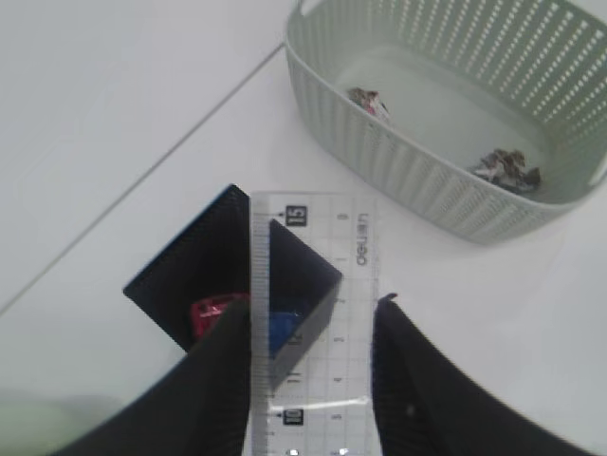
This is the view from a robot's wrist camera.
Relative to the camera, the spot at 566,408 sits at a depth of 29 centimetres.
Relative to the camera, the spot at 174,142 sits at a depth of 37 centimetres.
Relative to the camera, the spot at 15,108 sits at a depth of 38 centimetres.
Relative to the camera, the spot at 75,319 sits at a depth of 31 centimetres.
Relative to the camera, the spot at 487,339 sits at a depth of 31 centimetres.
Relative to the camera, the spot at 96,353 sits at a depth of 30 centimetres.
